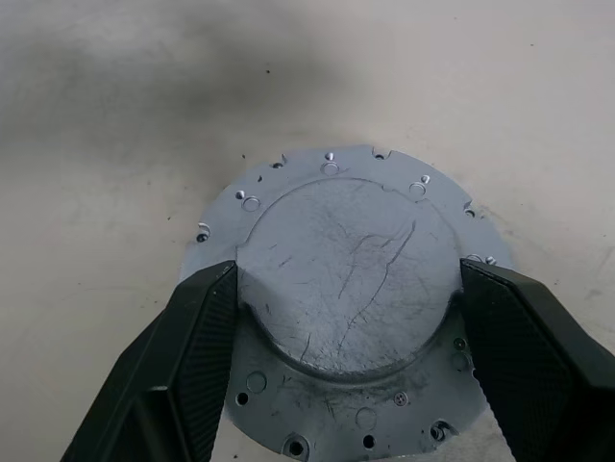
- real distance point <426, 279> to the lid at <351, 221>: 1.0 inches.
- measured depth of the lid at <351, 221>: 4.0 inches.
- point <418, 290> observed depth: 3.7 inches.
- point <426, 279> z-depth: 3.7 inches.
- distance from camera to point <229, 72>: 7.2 inches.
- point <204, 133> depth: 6.6 inches.
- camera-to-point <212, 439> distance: 2.9 inches.
